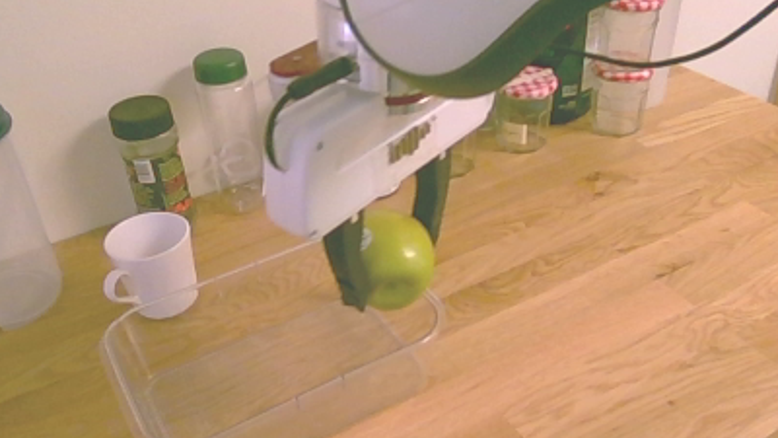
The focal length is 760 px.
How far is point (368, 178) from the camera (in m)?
0.47
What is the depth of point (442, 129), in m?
0.51
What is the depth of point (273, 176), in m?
0.43
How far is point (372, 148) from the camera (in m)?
0.46
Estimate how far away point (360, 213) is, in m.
0.49
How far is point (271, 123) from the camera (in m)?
0.41
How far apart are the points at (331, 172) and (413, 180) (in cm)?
13.1
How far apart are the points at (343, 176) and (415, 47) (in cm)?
16.1
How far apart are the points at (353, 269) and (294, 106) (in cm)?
13.9
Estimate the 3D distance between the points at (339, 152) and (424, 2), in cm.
16.8
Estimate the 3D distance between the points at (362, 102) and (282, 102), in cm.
5.2
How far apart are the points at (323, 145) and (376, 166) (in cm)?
5.7
